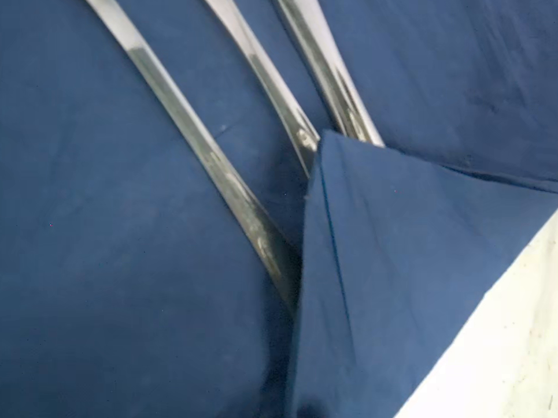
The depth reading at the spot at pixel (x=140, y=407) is 3.2 in.
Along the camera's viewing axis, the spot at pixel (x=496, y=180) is 4.8 in out.
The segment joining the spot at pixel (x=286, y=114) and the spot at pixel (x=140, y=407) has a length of 2.7 in.
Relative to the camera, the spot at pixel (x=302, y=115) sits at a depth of 3.9 in.
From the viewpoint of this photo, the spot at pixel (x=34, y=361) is 3.0 in away.
